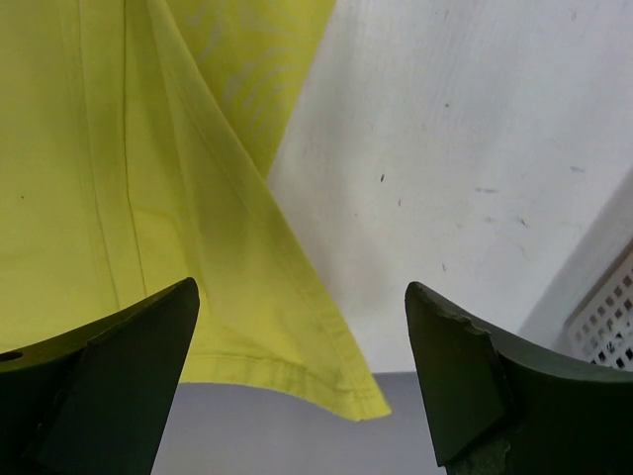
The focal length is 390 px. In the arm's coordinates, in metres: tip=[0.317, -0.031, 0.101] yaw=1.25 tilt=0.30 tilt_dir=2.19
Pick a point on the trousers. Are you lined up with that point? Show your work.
Trousers: pixel (148, 198)
Where the gripper would land: (291, 244)
Error right in the image ≈ -0.071 m
Error up in the image ≈ -0.005 m, after correcting for the viewing angle (in raw pixels, the point is above the landing spot)
Image right, in the arm's axes = (cos(yaw), sin(yaw)) = (cos(1.25), sin(1.25)) = (0.315, 0.949)
Image up, in the arm's axes = (-sin(yaw), cos(yaw)) = (-0.949, 0.315)
Move = error right · image right + error up · image up = -0.071 · (0.315, 0.949) + (-0.005) · (-0.949, 0.315) = (-0.018, -0.069) m
Goal = tip + move = (0.317, -0.031) + (-0.018, -0.069) = (0.299, -0.100) m
Length of the move = √((-0.018)² + (-0.069)²) = 0.071 m
Lined up (within 0.02 m)? 0.071 ≥ 0.02, so no
